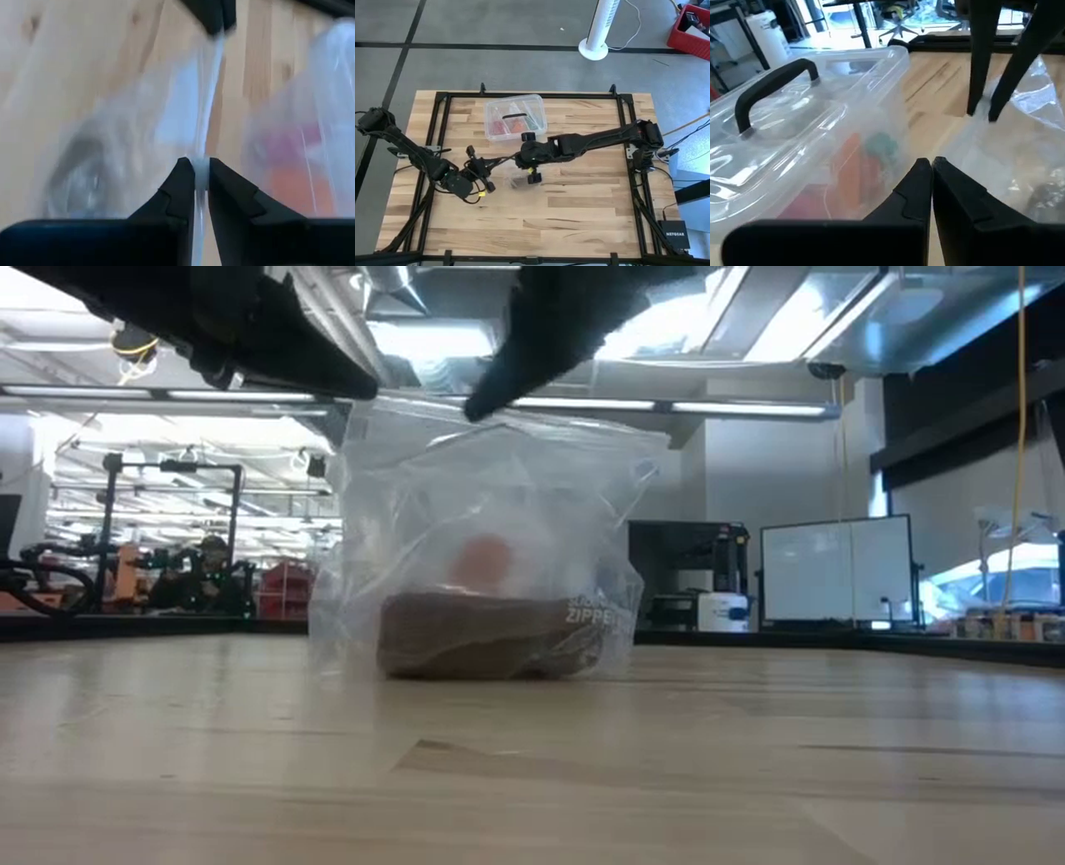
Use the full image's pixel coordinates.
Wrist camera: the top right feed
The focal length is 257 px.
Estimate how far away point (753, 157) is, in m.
0.20
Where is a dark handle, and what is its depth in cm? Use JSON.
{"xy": [774, 88], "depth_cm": 23.7}
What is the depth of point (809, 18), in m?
5.00
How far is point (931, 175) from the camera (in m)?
0.09
